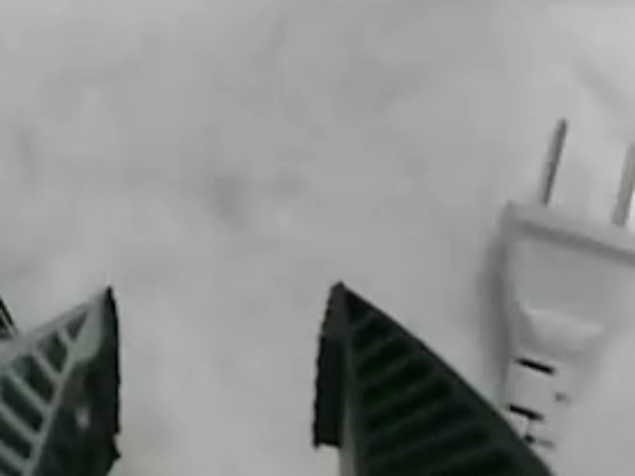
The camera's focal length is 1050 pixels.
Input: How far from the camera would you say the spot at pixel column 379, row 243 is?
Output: Around 0.180 meters.
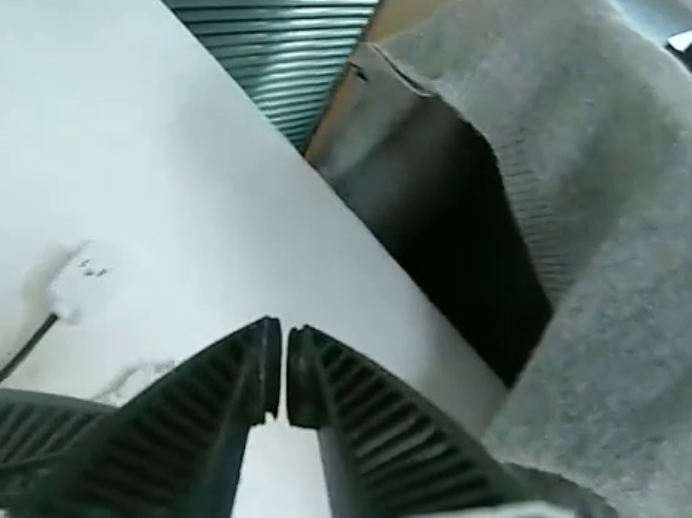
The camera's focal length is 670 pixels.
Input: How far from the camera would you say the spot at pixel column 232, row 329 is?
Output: Around 0.440 meters.
